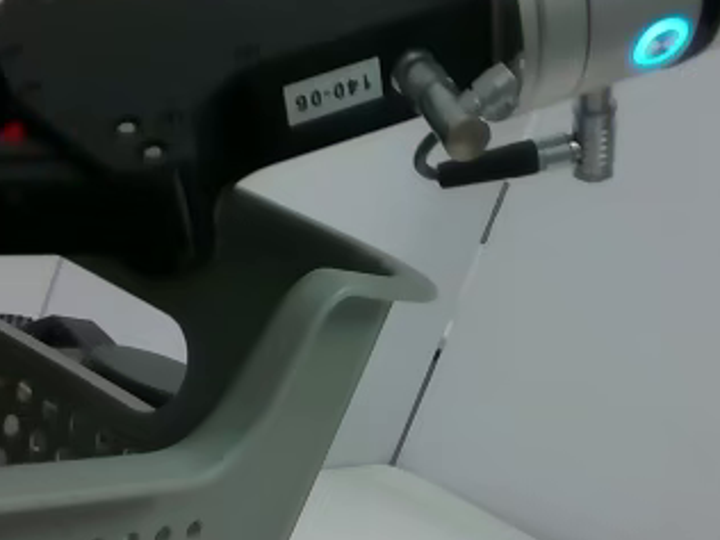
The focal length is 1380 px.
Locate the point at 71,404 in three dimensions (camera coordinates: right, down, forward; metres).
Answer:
(-0.075, 0.035, 0.361)

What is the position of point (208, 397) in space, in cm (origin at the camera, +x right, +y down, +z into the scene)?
(-3.8, 3.2, 34.2)

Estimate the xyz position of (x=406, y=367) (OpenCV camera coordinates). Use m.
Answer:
(0.031, 0.065, 0.915)

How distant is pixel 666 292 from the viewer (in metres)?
0.88

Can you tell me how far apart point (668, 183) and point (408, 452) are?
0.813 feet

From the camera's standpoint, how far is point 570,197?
0.91 m

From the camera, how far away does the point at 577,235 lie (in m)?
0.90

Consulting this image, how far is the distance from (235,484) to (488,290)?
0.68 metres

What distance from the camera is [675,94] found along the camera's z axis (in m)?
0.88

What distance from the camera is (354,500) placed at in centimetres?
80.6

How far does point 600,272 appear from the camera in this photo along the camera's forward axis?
2.933 feet

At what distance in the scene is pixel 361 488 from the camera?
2.747 ft

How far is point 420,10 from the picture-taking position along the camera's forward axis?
275 millimetres

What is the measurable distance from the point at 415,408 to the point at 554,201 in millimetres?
168

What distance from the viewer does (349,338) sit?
0.891 ft

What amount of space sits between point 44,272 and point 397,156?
0.28 metres

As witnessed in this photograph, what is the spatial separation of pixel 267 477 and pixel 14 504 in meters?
0.08
